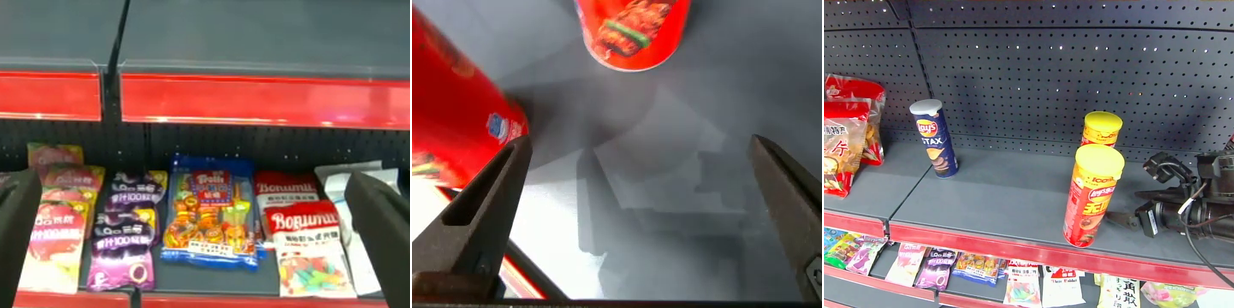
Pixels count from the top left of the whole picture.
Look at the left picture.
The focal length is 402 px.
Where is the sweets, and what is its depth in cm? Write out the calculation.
Location: (203, 213)
Edge pixels: (168, 208), (257, 215)
Size in the image = sqrt((257 - 168)^2 + (215 - 208)^2) = 89 px
True size: about 15.8 cm
Depth = focal length * true size / size in the image = 402 * 15.8 / 89 = 71.4 cm
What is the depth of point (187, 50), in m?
0.358
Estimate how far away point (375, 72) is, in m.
0.335
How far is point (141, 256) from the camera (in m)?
0.673
